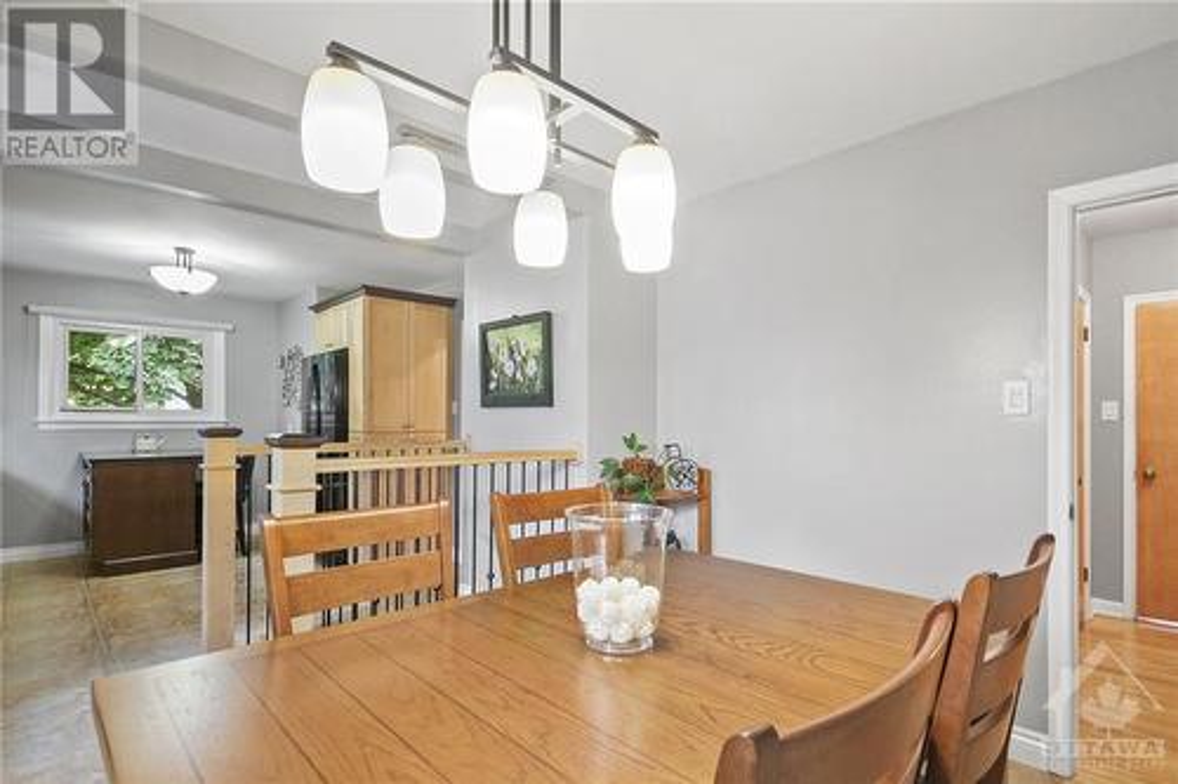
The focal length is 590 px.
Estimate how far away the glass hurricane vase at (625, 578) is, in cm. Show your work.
Edge pixels: (618, 501), (618, 655)
Actual size ≈ 30.3 cm
Apparent size = 655 − 501 = 154 px
Distance from the camera = focal length × actual size / apparent size = 590 × 30.3 / 154 = 116.1 cm
